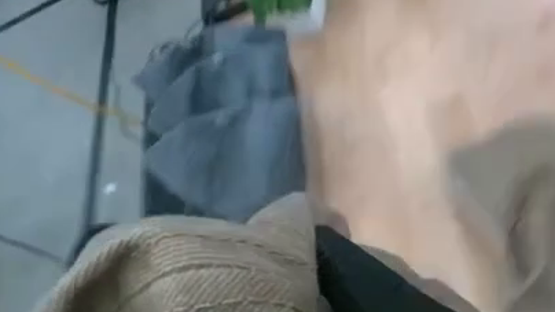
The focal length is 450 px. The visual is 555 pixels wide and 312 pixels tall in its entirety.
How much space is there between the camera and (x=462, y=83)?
57.2cm

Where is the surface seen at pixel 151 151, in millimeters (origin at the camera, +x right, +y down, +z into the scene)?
(-145, -5, 504)

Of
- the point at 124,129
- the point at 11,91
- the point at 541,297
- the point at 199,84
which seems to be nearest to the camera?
the point at 541,297

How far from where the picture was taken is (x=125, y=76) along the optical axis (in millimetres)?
2228

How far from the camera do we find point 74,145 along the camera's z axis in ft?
7.131

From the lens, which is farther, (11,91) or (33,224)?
(11,91)

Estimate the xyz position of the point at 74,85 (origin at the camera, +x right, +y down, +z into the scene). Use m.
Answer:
(-1.115, -0.385, 2.387)

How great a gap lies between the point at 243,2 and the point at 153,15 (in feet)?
5.728

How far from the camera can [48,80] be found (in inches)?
99.27

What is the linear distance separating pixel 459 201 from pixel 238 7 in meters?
0.496

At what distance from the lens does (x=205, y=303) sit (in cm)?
6.7

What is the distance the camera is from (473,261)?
0.485 m

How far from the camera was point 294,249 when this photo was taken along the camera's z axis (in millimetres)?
89

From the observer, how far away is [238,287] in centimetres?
7.0

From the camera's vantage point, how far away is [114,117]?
2123 millimetres

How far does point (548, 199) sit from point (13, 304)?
7.028 feet

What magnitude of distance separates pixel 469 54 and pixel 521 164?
0.546 feet

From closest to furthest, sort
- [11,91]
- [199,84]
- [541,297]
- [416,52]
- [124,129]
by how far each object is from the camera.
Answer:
[541,297], [199,84], [416,52], [124,129], [11,91]

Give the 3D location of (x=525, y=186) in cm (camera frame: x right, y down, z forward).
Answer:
(25.9, 3.2, 47.8)

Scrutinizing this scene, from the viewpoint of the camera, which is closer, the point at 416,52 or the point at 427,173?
the point at 427,173

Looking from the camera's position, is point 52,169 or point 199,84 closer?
point 199,84

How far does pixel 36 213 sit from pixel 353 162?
6.505 feet
